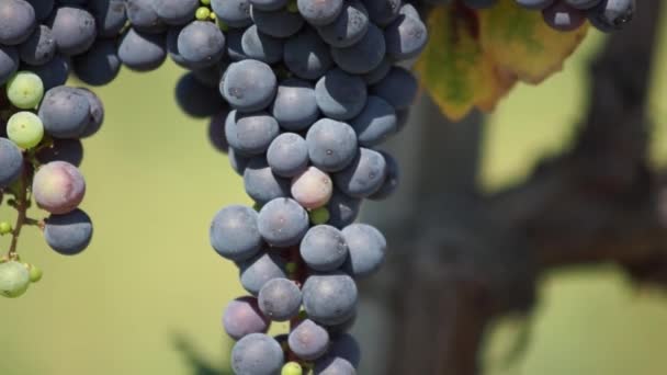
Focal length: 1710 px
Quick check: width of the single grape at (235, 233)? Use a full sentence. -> The real-world width of the single grape at (235, 233) is close to 0.5 inches.
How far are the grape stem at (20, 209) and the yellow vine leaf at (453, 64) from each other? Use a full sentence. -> Going straight from the grape stem at (20, 209) to the yellow vine leaf at (453, 64) covers 5.3 inches.
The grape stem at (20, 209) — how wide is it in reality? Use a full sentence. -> The breadth of the grape stem at (20, 209) is about 0.1 inches.
